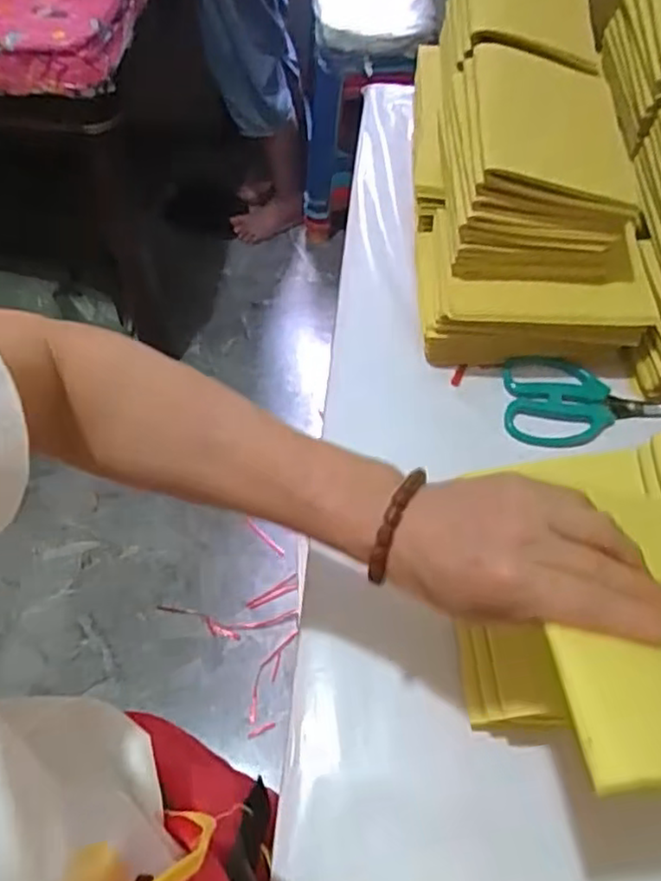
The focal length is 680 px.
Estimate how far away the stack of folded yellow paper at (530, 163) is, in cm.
53.1
